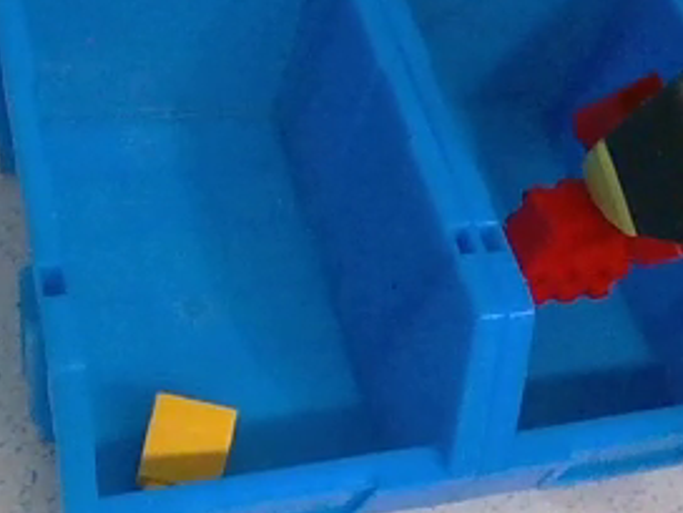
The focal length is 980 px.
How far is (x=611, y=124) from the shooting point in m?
0.386

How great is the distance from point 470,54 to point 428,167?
6.63 inches

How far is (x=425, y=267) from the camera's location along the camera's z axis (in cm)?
36.4

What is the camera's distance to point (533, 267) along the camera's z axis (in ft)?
1.316

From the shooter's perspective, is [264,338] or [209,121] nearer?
[264,338]

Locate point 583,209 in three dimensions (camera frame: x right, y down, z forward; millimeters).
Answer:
(92, -17, 389)

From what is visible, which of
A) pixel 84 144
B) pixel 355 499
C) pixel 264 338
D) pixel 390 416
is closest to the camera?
pixel 355 499

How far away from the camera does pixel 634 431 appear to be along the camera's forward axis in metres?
0.390

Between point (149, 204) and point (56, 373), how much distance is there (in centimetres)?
18.1

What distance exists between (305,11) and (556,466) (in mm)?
224

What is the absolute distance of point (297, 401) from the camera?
16.44 inches

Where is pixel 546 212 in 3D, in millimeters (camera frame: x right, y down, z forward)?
(78, -16, 389)

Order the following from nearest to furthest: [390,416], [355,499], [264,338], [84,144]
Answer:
[355,499] → [390,416] → [264,338] → [84,144]

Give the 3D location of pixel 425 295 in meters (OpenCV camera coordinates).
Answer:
(0.030, 0.015, 0.365)

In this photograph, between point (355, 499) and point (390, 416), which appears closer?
point (355, 499)

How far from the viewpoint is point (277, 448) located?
0.402m

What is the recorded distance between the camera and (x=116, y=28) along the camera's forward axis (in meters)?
0.430

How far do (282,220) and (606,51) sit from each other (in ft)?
0.590

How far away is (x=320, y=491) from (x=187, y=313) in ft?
0.396

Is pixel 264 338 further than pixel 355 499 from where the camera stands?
Yes

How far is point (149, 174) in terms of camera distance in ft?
1.524

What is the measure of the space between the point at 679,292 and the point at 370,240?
0.516ft

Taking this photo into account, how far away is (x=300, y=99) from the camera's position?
46.4 cm
